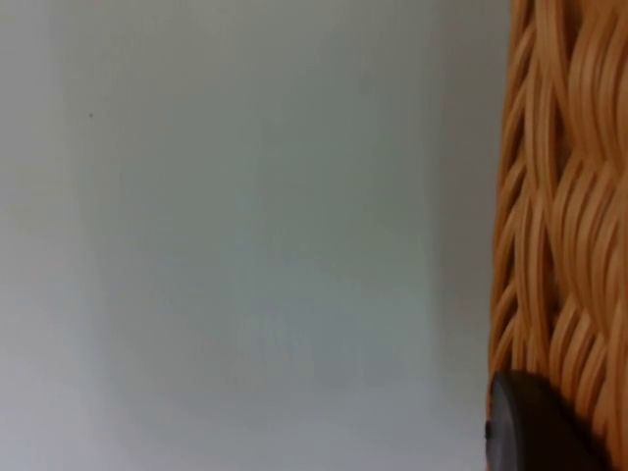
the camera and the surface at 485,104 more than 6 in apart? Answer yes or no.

yes

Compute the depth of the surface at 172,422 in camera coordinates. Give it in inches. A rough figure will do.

around 10 in

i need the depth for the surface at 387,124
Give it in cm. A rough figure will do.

around 27 cm

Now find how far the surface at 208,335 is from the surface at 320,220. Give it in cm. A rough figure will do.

around 7 cm

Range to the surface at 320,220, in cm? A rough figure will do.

around 26 cm

